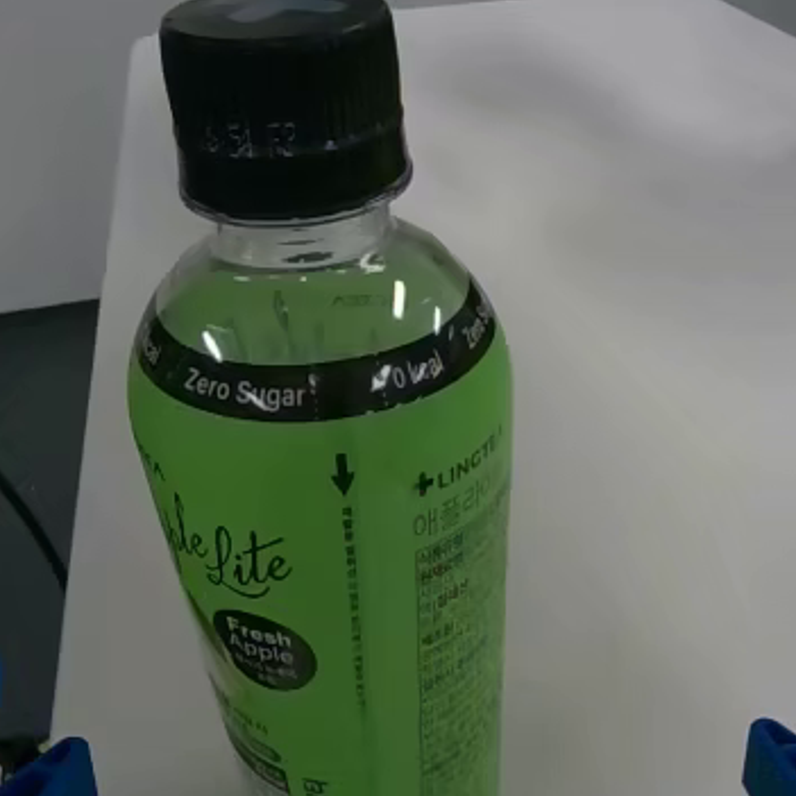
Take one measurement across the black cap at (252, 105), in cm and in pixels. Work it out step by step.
Physical span: about 2.9 cm
Edges: (172, 115), (398, 89)
Apparent span = sqrt((398 - 172)^2 + (115 - 89)^2) = 227 px
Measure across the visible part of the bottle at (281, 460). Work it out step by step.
Physical span: about 5.7 cm
Edges: (141, 460), (509, 460)
Apparent span = 509 - 141 = 368 px
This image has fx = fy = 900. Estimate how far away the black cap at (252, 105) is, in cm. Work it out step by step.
Distance from the camera = focal length * physical span / apparent span = 900 * 2.9 / 227 = 11.5 cm
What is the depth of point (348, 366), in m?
0.12
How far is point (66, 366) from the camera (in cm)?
182.4
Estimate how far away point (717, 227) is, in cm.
52.5
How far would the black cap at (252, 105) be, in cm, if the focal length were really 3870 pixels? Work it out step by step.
Distance from the camera = focal length * physical span / apparent span = 3870 * 2.9 / 227 = 49.4 cm
